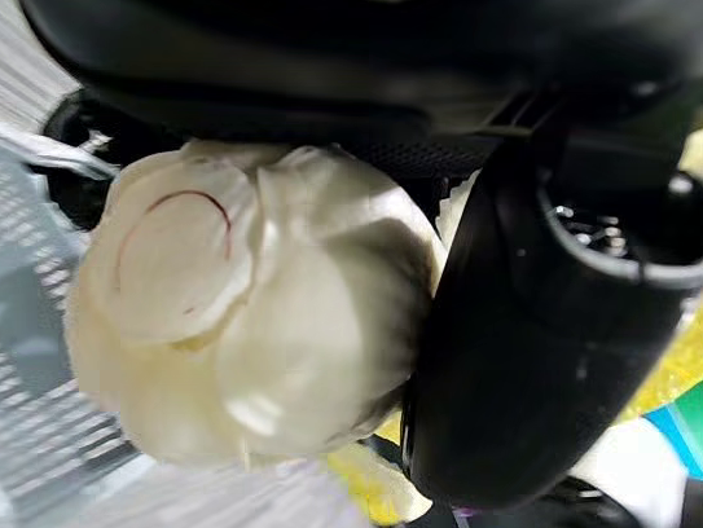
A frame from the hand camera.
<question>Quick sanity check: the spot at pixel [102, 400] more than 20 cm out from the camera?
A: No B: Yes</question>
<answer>A</answer>
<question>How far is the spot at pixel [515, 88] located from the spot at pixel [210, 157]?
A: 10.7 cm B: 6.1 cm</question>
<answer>B</answer>
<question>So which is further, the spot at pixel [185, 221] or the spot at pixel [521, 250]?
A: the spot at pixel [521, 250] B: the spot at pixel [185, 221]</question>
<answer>B</answer>
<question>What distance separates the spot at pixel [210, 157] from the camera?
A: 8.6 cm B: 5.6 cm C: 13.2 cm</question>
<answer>A</answer>
